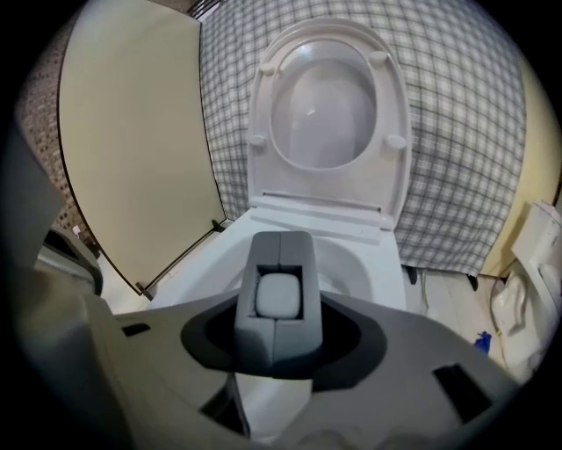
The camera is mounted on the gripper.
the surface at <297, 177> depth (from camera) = 0.297 m
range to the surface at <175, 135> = 0.612 m
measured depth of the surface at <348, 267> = 0.228 m
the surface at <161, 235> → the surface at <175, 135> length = 0.647 m
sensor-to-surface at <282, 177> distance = 0.314 m
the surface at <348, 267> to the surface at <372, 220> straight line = 0.111 m
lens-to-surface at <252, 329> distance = 0.057 m
